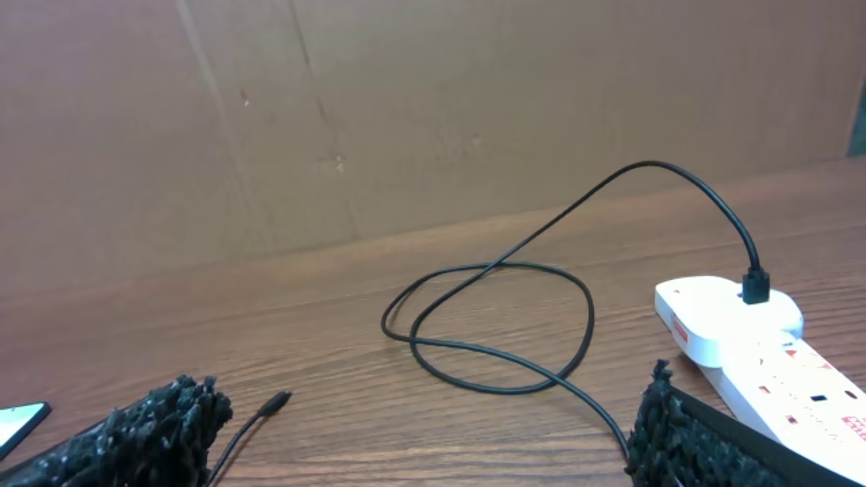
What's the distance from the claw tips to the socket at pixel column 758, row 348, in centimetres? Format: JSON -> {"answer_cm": 27.5}
